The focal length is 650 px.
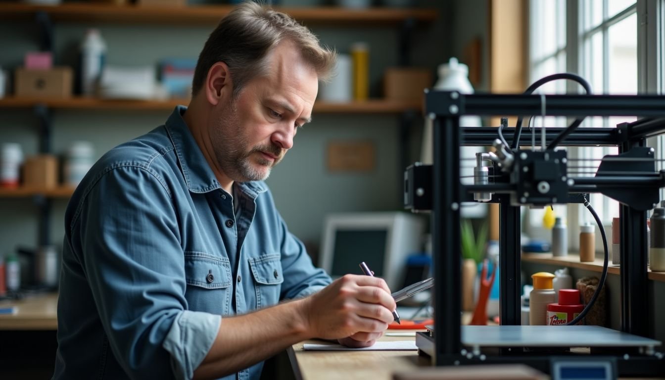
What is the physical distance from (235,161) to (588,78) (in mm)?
1178

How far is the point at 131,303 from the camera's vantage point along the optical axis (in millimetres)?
1036

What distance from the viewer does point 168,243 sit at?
1119mm

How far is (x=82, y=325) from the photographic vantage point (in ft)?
4.01

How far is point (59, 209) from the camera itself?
311cm

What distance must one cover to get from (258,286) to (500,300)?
0.54m

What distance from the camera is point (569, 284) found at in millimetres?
1501

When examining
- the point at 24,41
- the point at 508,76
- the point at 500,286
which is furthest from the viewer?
the point at 24,41

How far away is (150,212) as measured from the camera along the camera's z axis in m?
1.12

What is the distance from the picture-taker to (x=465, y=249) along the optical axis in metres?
2.46

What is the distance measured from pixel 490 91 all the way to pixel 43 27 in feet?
6.84

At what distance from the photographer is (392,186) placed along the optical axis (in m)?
3.23

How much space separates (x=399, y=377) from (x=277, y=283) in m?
0.80

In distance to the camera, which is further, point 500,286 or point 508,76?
point 508,76

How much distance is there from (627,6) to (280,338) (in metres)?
1.28

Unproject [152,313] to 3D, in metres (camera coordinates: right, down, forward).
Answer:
(-0.29, 0.20, 1.03)

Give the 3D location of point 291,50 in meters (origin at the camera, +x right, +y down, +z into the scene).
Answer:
(-0.09, -0.31, 1.42)

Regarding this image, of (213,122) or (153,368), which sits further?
(213,122)

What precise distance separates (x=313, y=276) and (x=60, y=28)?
2218 millimetres

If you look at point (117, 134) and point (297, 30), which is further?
point (117, 134)

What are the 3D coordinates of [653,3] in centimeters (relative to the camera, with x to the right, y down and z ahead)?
(73, -42, 146)

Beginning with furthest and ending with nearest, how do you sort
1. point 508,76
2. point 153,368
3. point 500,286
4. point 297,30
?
point 508,76, point 297,30, point 500,286, point 153,368

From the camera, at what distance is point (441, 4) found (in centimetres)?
328
